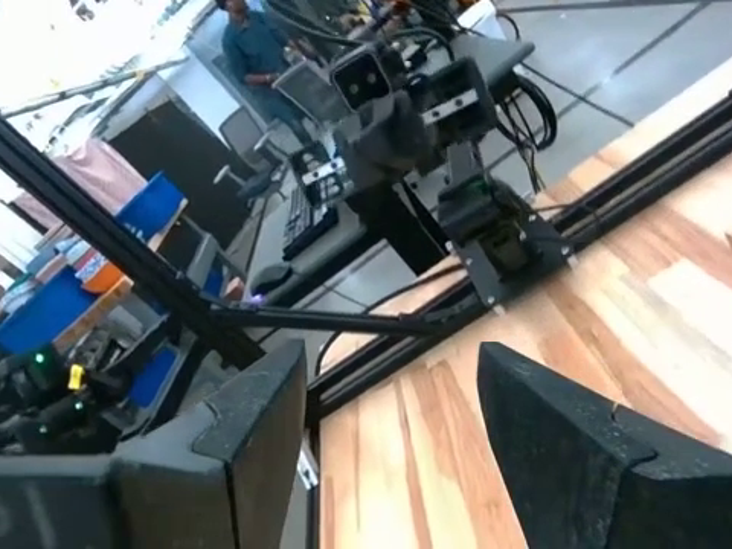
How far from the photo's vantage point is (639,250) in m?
0.58

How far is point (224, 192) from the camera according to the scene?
471.1 centimetres

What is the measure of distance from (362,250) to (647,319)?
0.63 m

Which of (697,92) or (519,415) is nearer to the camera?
(519,415)

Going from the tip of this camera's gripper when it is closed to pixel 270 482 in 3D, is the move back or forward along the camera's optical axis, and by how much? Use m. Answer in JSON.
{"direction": "back", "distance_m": 0.037}

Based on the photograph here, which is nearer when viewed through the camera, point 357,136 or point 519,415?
point 519,415

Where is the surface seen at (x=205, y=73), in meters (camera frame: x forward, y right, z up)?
(4.824, -1.598, 1.983)

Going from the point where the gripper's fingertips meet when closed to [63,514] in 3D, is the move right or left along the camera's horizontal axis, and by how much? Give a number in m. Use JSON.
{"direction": "left", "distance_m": 0.027}

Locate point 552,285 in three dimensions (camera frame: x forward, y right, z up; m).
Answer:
(0.638, 0.237, -0.015)

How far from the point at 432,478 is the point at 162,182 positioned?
3.11 m

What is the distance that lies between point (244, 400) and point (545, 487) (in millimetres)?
48

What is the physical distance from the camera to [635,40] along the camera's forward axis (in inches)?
128.47

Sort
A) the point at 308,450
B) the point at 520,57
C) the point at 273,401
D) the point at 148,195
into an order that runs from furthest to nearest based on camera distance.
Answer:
the point at 148,195, the point at 520,57, the point at 308,450, the point at 273,401

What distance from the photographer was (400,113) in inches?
16.21

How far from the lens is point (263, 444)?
2.67 inches

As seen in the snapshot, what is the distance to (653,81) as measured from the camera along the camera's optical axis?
9.031 feet

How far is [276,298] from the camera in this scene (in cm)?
106.8

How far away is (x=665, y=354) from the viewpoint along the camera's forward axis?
0.47 meters

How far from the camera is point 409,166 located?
0.42m

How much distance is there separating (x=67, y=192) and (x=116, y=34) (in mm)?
4804

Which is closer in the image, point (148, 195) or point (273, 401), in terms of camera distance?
point (273, 401)

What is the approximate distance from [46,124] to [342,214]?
4.33m

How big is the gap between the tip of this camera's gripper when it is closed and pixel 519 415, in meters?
0.03

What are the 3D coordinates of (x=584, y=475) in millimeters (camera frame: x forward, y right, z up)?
(65, 29, -26)

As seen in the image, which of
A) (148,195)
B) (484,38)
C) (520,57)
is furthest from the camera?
(148,195)

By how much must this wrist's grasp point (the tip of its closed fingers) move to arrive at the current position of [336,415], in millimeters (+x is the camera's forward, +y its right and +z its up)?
(626, -52, -191)

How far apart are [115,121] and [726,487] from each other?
5.28 m
